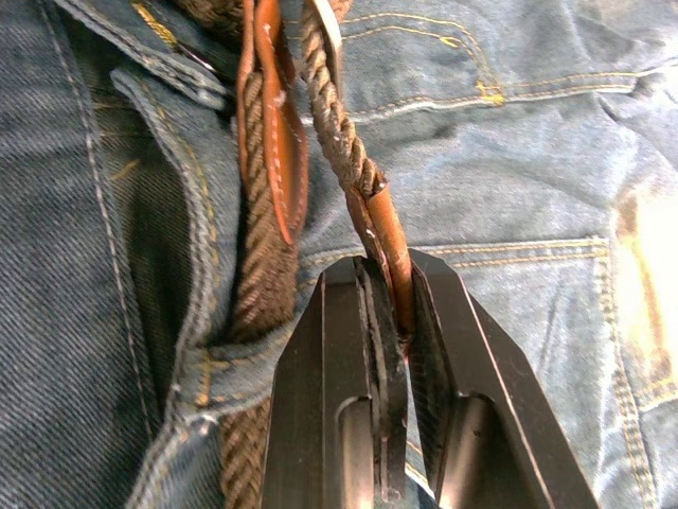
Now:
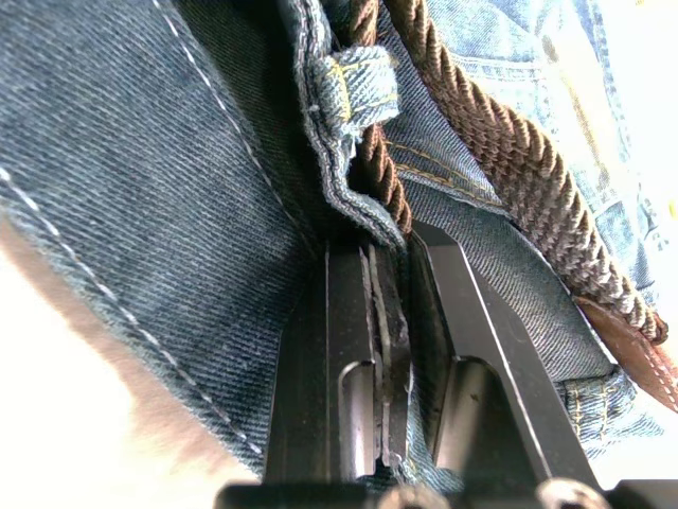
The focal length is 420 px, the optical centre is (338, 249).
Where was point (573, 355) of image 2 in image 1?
out of view
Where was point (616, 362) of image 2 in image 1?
out of view
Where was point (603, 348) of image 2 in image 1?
out of view
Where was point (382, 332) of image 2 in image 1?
on the gripper
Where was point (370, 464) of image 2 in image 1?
on the gripper
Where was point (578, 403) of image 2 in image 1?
out of view
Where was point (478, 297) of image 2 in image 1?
on the gripper
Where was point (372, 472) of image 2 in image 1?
on the gripper
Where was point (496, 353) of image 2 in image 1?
on the gripper
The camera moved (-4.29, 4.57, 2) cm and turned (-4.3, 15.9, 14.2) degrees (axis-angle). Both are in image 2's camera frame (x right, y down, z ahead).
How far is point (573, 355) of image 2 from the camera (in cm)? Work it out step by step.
Match in image 1: out of view, so can't triangulate
Depth by eye ≈ 12.7 cm
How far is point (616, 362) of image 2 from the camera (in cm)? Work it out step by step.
Match in image 1: out of view, so can't triangulate
Depth by eye ≈ 13.4 cm
